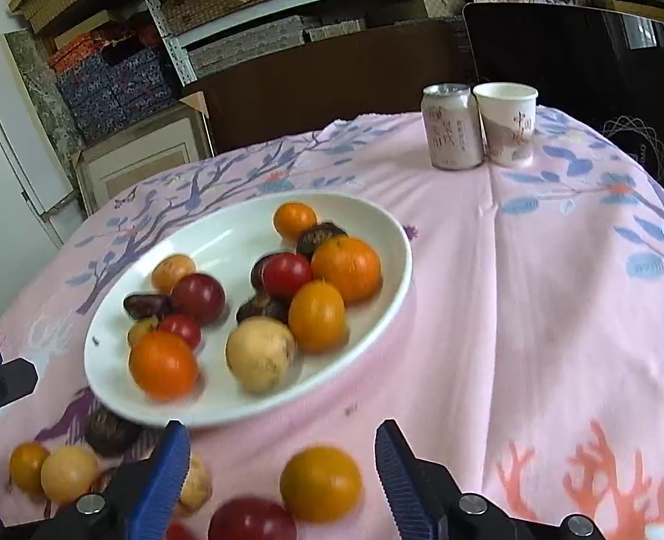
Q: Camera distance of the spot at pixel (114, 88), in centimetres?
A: 128.0 centimetres.
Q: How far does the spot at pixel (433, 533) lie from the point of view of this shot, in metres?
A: 0.064 metres.
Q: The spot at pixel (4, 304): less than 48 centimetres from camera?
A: No.
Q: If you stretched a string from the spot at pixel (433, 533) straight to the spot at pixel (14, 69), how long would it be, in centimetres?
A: 183.6 centimetres.
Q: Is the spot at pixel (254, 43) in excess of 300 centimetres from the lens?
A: No.
